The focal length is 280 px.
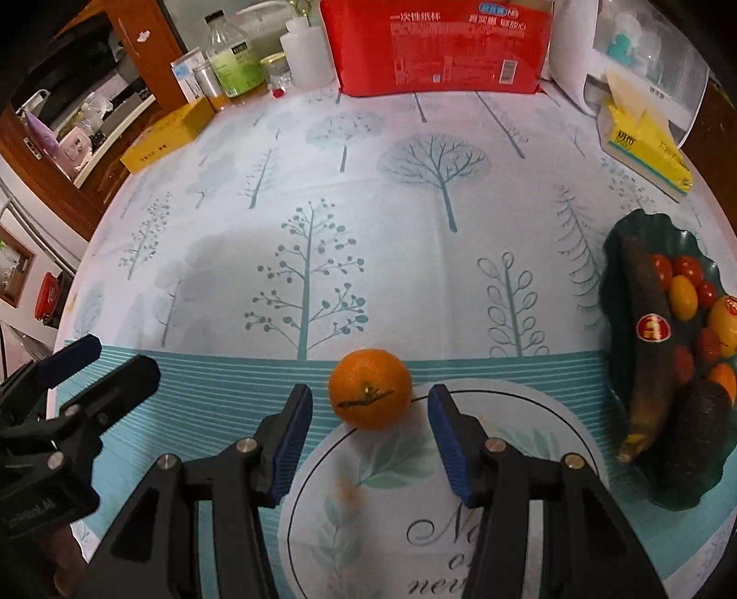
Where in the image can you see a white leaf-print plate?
[459,511]

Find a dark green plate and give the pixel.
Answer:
(617,240)

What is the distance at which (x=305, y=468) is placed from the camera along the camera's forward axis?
0.447 ft

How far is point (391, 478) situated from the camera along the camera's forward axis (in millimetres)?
129

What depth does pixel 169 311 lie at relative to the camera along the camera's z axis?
190mm

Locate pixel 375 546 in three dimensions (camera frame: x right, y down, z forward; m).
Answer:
(0.003, 0.123, 0.114)

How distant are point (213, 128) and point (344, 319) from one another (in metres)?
0.41

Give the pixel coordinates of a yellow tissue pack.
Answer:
(645, 147)

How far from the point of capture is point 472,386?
0.14 m

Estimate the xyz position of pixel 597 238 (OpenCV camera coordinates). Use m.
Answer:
(0.179, -0.062, 0.161)

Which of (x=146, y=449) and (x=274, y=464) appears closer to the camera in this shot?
(x=274, y=464)

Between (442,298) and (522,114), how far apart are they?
0.28 m

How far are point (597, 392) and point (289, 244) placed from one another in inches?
9.06

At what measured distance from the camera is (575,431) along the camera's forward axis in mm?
120

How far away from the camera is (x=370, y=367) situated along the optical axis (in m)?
0.12

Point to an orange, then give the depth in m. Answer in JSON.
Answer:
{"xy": [369, 390], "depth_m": 0.117}

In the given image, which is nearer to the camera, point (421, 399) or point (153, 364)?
point (153, 364)

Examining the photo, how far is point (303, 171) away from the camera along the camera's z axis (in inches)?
8.86

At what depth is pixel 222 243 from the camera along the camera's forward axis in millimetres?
206

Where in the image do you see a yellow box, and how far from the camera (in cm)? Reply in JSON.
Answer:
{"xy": [166, 134], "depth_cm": 28.9}

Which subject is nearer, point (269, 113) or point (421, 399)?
point (421, 399)

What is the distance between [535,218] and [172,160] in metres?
0.48
